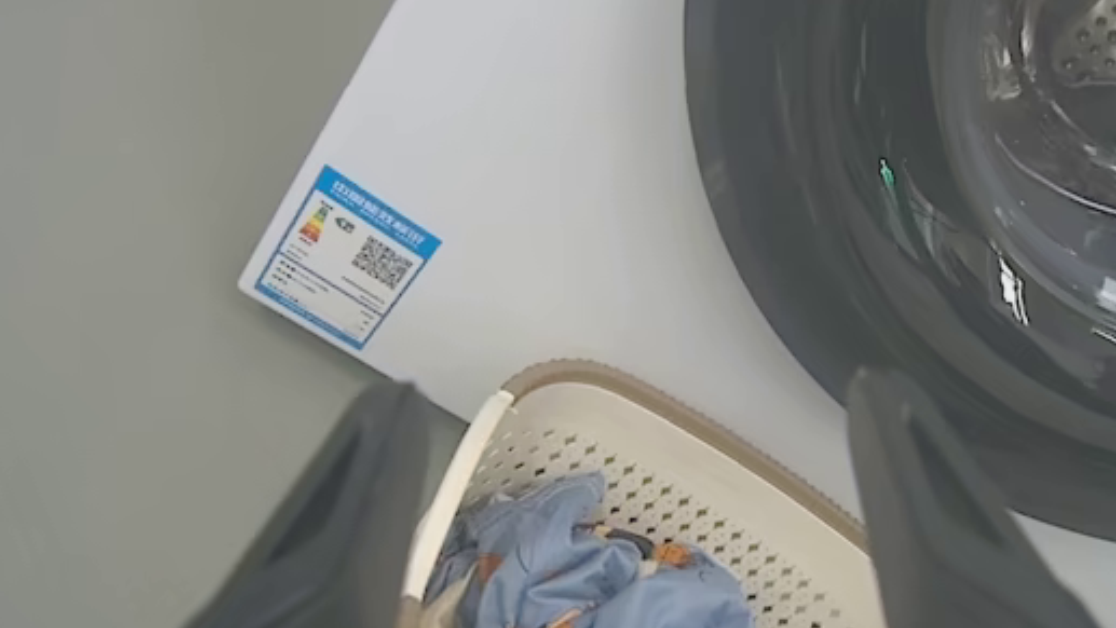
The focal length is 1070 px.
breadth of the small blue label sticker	64mm
